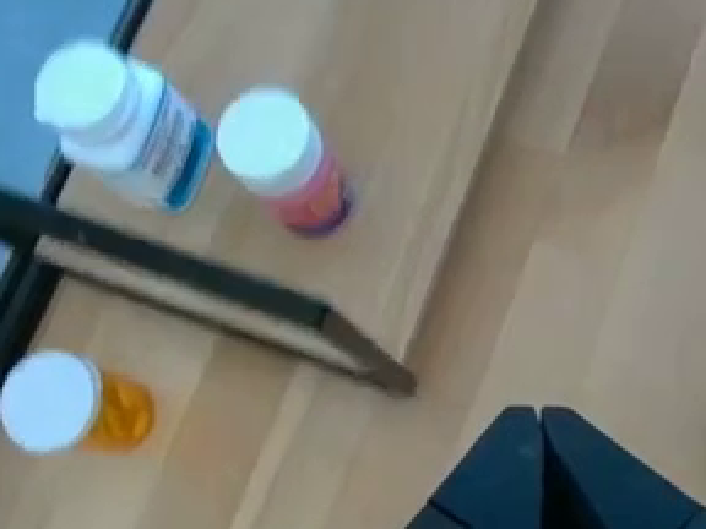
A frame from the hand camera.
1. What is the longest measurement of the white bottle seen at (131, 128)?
I'd put the white bottle seen at (131, 128) at 8.4 cm.
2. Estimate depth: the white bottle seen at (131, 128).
I'd estimate 32.8 cm.
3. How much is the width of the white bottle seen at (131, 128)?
I'd put it at 4.9 cm.
